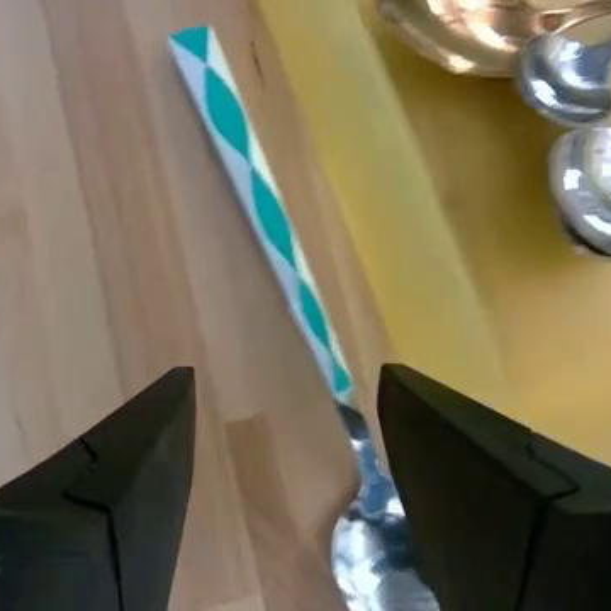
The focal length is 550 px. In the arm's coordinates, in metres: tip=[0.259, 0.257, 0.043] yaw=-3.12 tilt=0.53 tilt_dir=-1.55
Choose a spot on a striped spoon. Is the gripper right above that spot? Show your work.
Striped spoon: pixel (267, 204)
Going straight down, the gripper lands at: (283, 399)
Offset right in the image ≈ -0.005 m
Offset up in the image ≈ 0.057 m
Image right, in the arm's axes = (cos(yaw), sin(yaw)) = (cos(-3.12), sin(-3.12)) = (-1.000, -0.022)
Image up, in the arm's axes = (-sin(yaw), cos(yaw)) = (0.022, -1.000)
Move = offset right · image right + offset up · image up = -0.005 · (-1.000, -0.022) + 0.057 · (0.022, -1.000) = (0.006, -0.057) m
Target = tip + move = (0.259, 0.257) + (0.006, -0.057) = (0.265, 0.200) m
Distance to move = √(0.006² + (-0.057)²) = 0.057 m
Lined up (within 0.02 m)? 0.057 ≥ 0.02, so no
